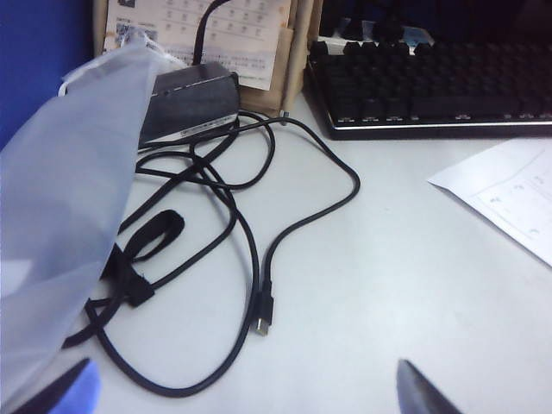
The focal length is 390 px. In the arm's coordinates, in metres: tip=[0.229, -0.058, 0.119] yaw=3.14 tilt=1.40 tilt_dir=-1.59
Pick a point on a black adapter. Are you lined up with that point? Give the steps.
Black adapter: at (185, 98)
Going straight down, the gripper lands: below the image
Error right in the image: about -0.066 m
Error up in the image: about 0.245 m
Image right, in the arm's axes = (cos(yaw), sin(yaw)) = (cos(3.14), sin(3.14)) = (-1.000, 0.002)
Image up, in the arm's axes = (-sin(yaw), cos(yaw)) = (-0.002, -1.000)
Move = error right * image right + error up * image up = -0.066 * (-1.000, 0.002) + 0.245 * (-0.002, -1.000) = (0.066, -0.245) m
Target = tip + move = (0.229, -0.058) + (0.066, -0.245) = (0.295, -0.303) m
Distance to move = sqrt(0.066^2 + (-0.245)^2) = 0.254 m
Lined up (within 0.02 m)? 0.254 >= 0.02, so no
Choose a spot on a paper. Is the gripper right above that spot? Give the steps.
Paper: at (509, 195)
Going straight down, the gripper lands: below the image
Error right in the image: about 0.206 m
Error up in the image: about 0.216 m
Image right, in the arm's axes = (cos(yaw), sin(yaw)) = (cos(3.14), sin(3.14)) = (-1.000, 0.002)
Image up, in the arm's axes = (-sin(yaw), cos(yaw)) = (-0.002, -1.000)
Move = error right * image right + error up * image up = 0.206 * (-1.000, 0.002) + 0.216 * (-0.002, -1.000) = (-0.206, -0.216) m
Target = tip + move = (0.229, -0.058) + (-0.206, -0.216) = (0.023, -0.274) m
Distance to move = sqrt((-0.206)^2 + (-0.216)^2) = 0.298 m
Lined up (within 0.02 m)? 0.298 >= 0.02, so no
